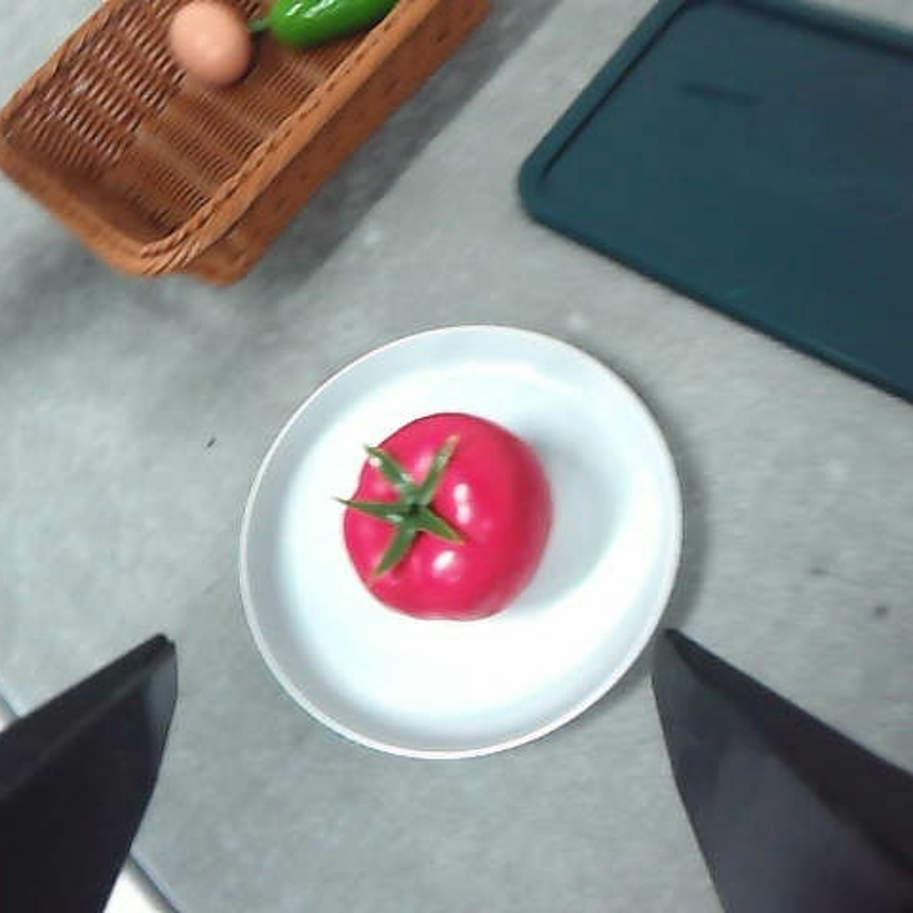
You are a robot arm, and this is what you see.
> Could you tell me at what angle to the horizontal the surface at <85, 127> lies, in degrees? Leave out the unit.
74
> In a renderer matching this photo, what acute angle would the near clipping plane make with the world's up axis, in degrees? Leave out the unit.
62
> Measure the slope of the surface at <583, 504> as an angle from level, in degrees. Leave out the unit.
3
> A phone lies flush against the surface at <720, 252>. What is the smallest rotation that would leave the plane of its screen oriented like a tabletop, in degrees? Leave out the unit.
1
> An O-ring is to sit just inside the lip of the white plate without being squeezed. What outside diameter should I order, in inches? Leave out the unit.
7.0
